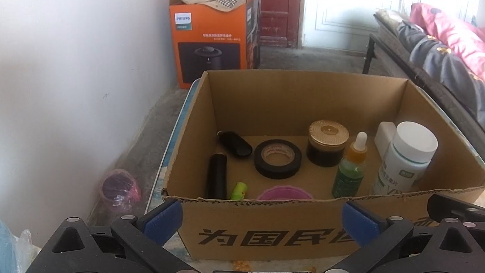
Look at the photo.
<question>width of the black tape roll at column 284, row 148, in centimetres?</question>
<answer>About 6.2 cm.</answer>
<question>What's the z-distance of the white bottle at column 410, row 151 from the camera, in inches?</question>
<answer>Close to 8.6 in.</answer>
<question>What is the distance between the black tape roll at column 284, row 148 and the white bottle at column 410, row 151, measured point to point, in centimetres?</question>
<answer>Around 17.3 cm.</answer>
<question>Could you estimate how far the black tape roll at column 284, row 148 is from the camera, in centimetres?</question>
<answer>Depth: 34.8 cm.</answer>
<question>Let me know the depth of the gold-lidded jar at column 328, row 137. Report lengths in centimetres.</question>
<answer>The gold-lidded jar at column 328, row 137 sits about 32.2 cm away.</answer>
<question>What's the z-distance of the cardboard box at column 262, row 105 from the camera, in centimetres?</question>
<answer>Looks like 35.6 cm.</answer>
